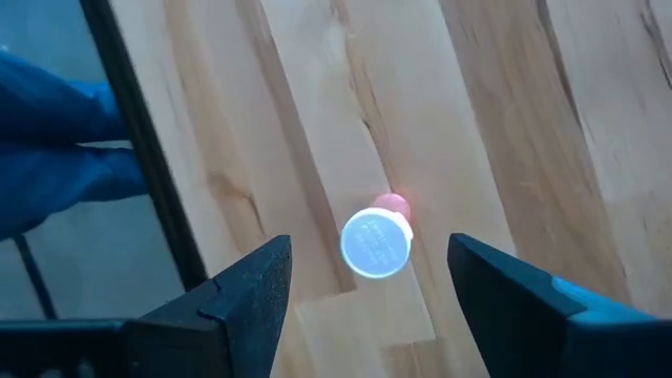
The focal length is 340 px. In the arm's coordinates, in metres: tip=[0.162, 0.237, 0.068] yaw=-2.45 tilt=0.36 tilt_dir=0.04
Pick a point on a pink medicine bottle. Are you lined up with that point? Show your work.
Pink medicine bottle: pixel (375, 244)
Going straight down, the gripper lands at: (385, 233)
Offset right in the picture ~ -0.003 m
Offset up in the picture ~ -0.004 m
Picture right, in the arm's axes = (cos(yaw), sin(yaw)) = (cos(-2.45), sin(-2.45)) = (-0.770, -0.638)
Picture up, in the arm's axes = (-sin(yaw), cos(yaw)) = (0.638, -0.770)
Move = offset right * picture right + offset up * picture up = -0.003 * (-0.770, -0.638) + (-0.004) * (0.638, -0.770) = (0.000, 0.005) m
Goal = tip + move = (0.162, 0.237) + (0.000, 0.005) = (0.162, 0.242) m
Distance to move = sqrt(0.000**2 + 0.005**2) = 0.005 m
Lined up (within 0.02 m)? 0.005 < 0.02, so yes
